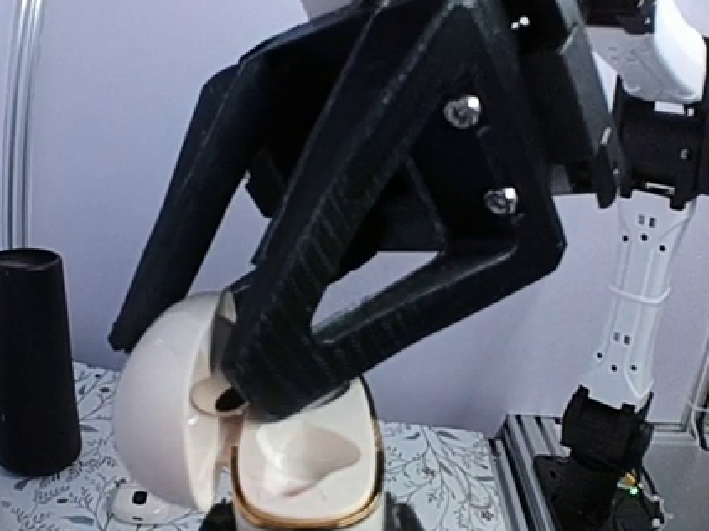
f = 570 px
Q: Find how much deeper the spot at pixel <66, 352> is than the spot at pixel <319, 159> in this image. I need it in meters. Number only.
A: 0.394
Q: Find how much deeper the spot at pixel <408, 448> is than the spot at pixel <577, 431> in this image. I need it in meters. Number only.
A: 0.151
Q: Find how much deeper the spot at pixel <587, 332> is than the spot at pixel <389, 134> in this image. I need it in meters. Number only.
A: 0.648
Q: Give the depth of the spot at pixel <252, 186> relative to the camera. I need it in meters. Number only.
A: 0.153
Q: Find the distance between the spot at pixel <408, 448> and the spot at pixel <577, 431>. I need it in meters. Number only.
A: 0.218
